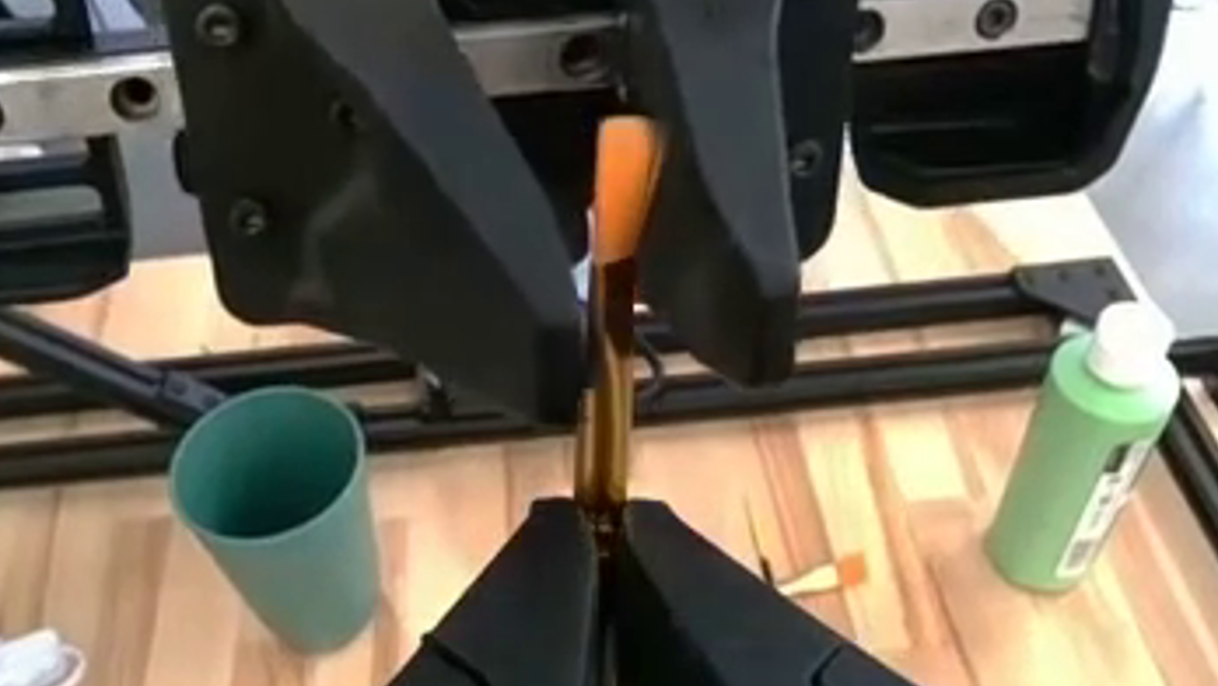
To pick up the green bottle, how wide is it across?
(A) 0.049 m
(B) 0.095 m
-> (A)
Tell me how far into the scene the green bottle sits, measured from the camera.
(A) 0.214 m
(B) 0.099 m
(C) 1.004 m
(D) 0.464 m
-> (D)
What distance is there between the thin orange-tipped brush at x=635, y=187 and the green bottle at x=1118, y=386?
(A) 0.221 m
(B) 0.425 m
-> (B)
